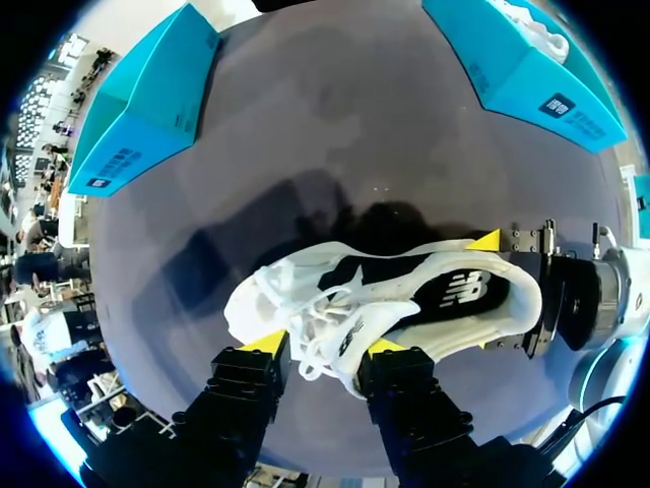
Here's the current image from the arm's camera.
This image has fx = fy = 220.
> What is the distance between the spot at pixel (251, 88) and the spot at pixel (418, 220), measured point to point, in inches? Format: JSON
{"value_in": 11.3}
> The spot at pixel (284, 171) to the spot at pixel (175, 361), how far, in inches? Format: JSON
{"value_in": 15.3}
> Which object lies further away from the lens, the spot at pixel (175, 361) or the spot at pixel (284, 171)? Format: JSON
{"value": "spot at pixel (175, 361)"}
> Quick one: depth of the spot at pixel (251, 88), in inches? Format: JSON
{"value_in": 9.3}
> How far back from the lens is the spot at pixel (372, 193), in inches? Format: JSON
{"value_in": 8.5}
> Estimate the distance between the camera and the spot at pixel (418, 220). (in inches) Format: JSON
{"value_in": 8.2}
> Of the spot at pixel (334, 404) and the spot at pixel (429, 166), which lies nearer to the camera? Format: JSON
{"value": "spot at pixel (429, 166)"}
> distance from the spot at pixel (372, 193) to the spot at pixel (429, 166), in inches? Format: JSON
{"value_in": 2.9}
